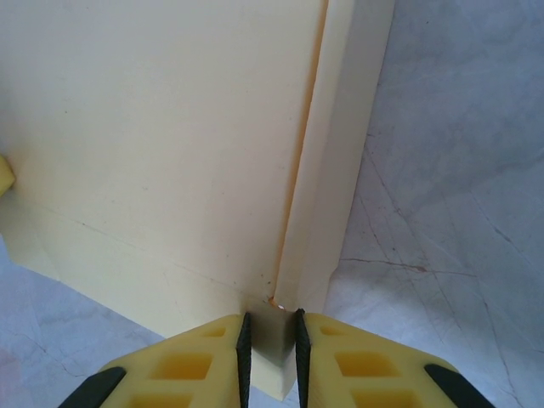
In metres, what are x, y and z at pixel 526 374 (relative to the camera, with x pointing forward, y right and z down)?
(0.092, 0.072, 0.047)

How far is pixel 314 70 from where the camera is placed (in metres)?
0.074

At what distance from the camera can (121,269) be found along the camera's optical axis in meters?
0.122

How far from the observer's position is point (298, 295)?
8.7 centimetres

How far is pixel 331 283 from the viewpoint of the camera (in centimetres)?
11.7

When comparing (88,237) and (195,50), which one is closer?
(195,50)

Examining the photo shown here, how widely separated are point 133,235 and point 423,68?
0.344ft

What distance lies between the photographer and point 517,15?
0.085 meters

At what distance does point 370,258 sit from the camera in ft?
0.359

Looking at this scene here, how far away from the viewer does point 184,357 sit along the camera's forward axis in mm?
69

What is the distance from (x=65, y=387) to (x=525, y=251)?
252 mm

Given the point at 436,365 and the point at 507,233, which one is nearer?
the point at 436,365

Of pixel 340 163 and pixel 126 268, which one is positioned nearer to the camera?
pixel 340 163

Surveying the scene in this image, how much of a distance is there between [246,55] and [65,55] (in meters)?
0.072

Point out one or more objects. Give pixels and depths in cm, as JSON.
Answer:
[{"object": "paper box", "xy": [170, 127], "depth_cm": 9.5}]

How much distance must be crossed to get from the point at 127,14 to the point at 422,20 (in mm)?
84

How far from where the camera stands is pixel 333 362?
0.210ft

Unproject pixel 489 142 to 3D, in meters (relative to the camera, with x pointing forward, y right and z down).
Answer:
(0.090, 0.060, -0.017)
